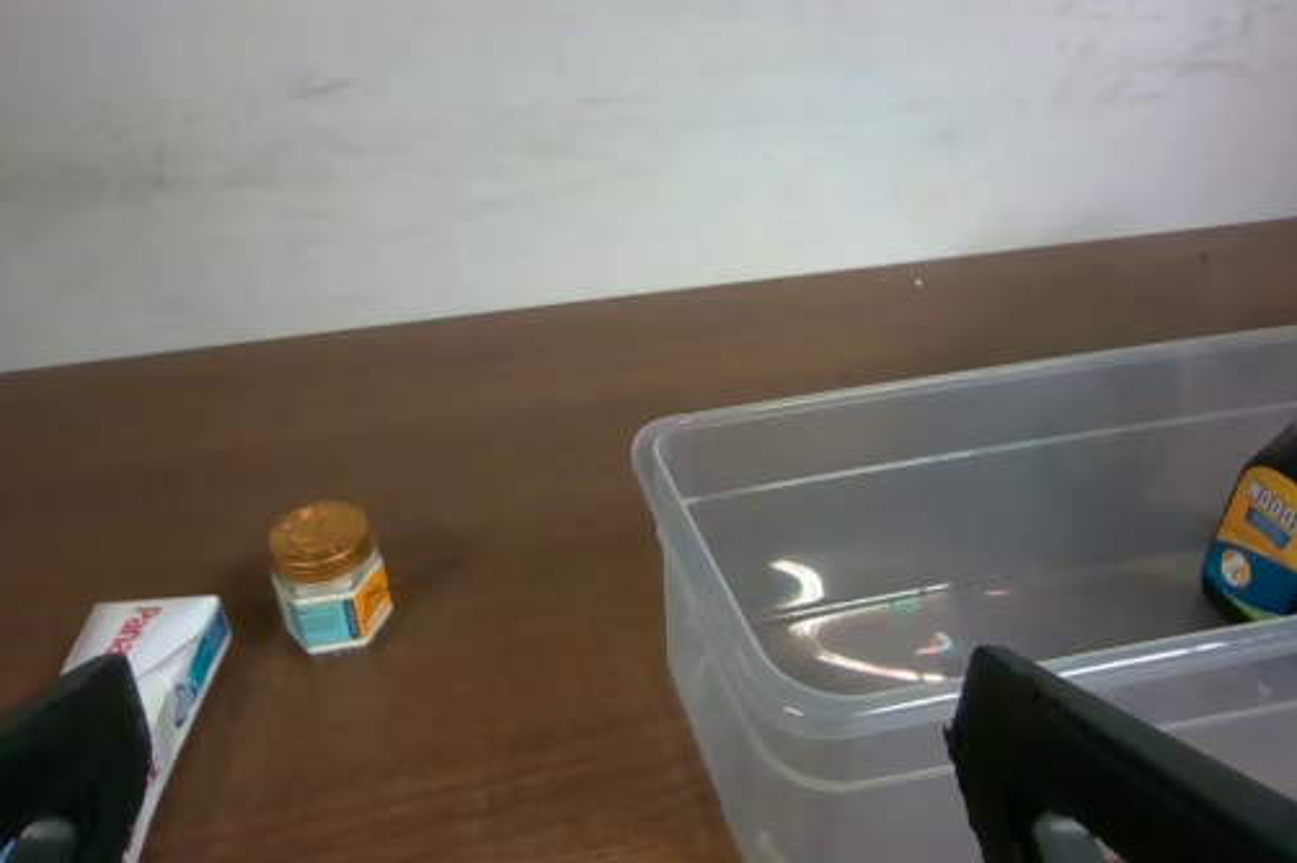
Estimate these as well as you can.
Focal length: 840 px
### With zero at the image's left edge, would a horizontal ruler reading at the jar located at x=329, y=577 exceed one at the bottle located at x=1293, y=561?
no

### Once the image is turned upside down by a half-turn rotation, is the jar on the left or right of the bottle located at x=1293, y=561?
right

